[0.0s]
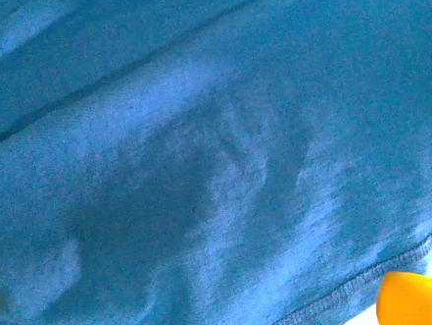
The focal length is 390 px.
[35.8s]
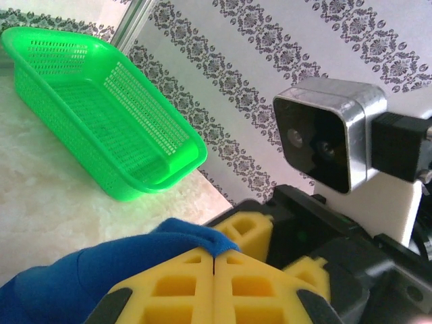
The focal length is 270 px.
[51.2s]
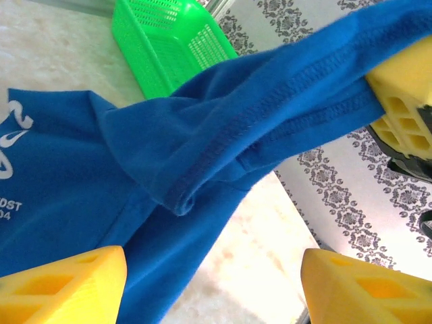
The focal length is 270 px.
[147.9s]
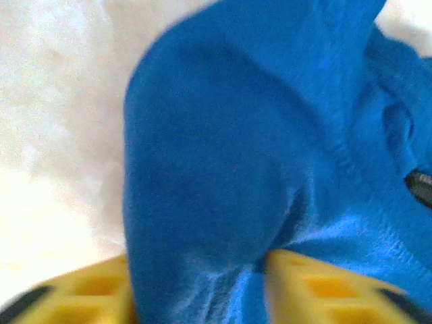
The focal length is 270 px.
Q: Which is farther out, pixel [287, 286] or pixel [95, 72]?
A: Pixel [95, 72].
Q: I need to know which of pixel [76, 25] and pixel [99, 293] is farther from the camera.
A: Pixel [76, 25].
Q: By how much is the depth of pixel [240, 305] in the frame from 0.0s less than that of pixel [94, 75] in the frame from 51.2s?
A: 10.2 in.
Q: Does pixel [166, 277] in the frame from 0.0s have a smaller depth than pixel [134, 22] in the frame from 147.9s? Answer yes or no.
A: No.
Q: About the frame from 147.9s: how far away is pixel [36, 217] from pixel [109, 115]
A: 2.3 in.
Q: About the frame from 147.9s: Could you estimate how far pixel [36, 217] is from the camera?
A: 4.7 in.
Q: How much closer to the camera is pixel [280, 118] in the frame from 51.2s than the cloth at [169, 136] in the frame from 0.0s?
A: 3.2 in.
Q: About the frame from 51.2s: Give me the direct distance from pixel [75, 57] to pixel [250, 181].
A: 16.6 in.
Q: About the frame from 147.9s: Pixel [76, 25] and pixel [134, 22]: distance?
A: 1.0 in.
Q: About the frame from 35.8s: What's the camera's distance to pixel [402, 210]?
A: 4.8 in.
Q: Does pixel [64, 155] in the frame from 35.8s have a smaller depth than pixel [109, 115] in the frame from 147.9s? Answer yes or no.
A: No.
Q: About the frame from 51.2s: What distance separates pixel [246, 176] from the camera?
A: 6.3 in.
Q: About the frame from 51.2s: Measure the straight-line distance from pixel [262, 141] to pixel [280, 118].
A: 0.9 in.
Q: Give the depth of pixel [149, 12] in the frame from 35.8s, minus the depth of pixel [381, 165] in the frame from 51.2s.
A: 4.0 in.
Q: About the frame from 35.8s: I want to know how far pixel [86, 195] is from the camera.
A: 17.4 in.
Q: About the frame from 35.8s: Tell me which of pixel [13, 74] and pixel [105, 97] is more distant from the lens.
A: Pixel [105, 97].
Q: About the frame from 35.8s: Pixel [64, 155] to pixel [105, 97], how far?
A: 8.9 in.
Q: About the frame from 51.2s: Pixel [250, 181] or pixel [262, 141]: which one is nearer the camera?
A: Pixel [262, 141].
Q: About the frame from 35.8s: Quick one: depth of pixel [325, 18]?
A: 21.4 in.
